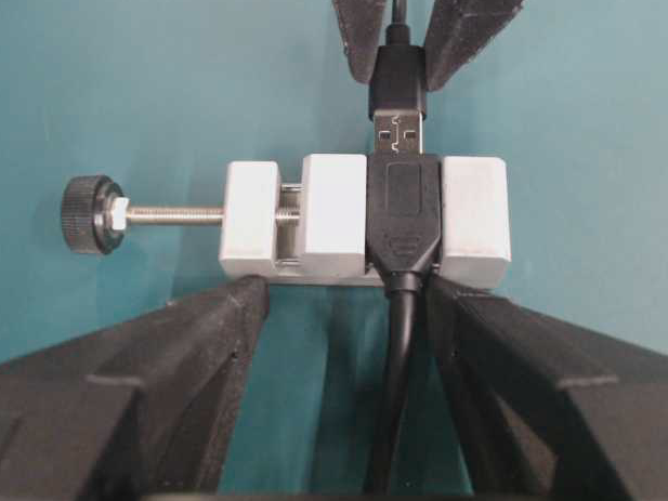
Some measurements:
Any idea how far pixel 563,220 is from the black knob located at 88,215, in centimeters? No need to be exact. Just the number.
11

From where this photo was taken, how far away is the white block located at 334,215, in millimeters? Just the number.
145

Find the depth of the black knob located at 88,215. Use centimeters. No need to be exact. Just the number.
15

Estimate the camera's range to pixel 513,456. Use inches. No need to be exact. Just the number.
5

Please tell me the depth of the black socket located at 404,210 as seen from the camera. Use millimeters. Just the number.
146

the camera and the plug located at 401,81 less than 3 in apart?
No.

